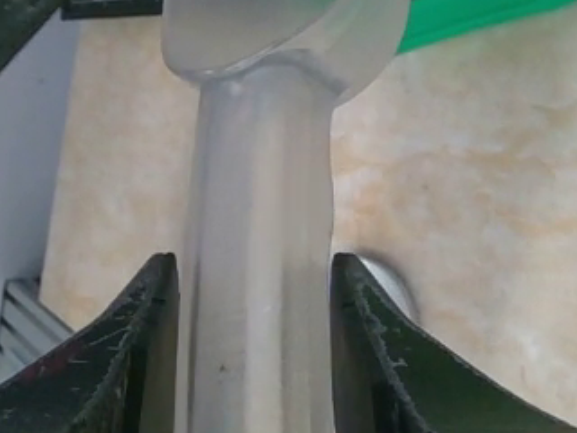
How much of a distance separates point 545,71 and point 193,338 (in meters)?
0.318

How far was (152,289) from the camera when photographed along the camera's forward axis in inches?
4.65

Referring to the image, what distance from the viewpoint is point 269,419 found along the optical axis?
0.125 meters

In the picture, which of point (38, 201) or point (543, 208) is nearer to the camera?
point (543, 208)

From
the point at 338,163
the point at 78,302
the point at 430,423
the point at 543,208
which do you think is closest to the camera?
the point at 430,423

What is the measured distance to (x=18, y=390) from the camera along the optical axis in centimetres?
8.3

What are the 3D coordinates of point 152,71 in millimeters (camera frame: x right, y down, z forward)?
(-111, -118, 627)

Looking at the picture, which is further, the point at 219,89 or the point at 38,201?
the point at 38,201

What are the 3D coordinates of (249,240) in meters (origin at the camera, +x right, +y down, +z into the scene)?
(-0.007, 0.004, 0.137)

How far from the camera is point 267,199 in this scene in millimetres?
140

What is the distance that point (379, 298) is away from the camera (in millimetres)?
118

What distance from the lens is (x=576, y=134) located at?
0.387 m

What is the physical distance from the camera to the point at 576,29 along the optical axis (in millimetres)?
384

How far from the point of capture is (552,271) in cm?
40.0

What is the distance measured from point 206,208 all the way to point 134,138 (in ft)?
1.720

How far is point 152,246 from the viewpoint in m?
0.636

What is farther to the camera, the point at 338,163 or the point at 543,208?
the point at 338,163

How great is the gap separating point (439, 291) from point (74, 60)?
474 mm

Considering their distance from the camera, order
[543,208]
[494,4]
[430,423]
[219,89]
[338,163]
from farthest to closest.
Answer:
[338,163], [543,208], [494,4], [219,89], [430,423]

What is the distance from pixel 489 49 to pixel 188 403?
13.31 inches

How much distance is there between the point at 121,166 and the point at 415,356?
591 mm

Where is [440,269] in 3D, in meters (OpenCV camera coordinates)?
(0.086, 0.030, 0.447)

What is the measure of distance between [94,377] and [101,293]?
2.050 feet
